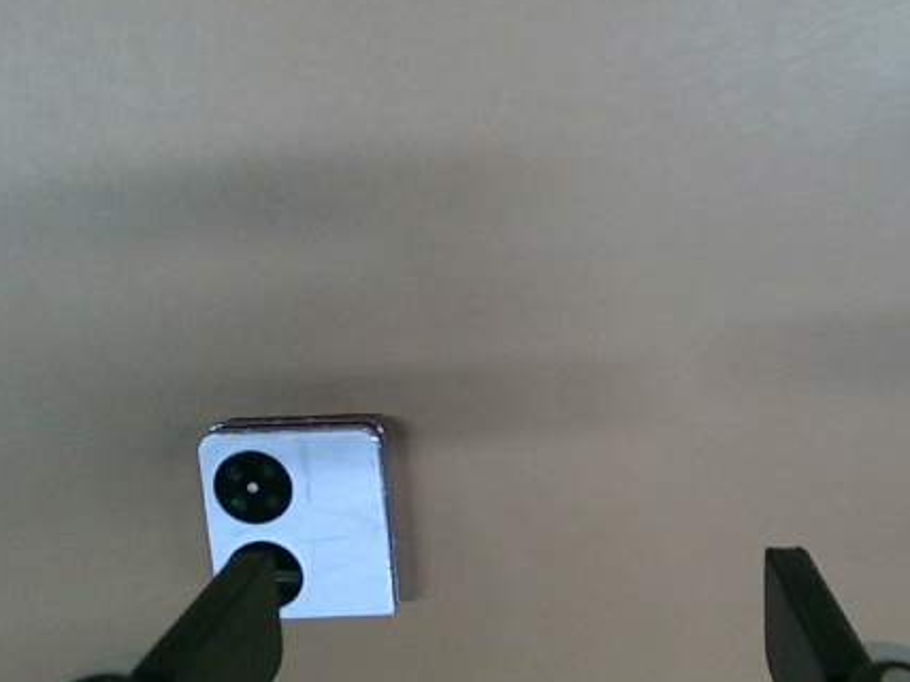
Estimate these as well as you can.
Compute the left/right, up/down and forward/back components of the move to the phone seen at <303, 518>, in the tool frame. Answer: left: 0.098 metres, then down: 0.063 metres, then forward: 0.163 metres
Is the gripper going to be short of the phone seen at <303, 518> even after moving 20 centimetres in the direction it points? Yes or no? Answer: no
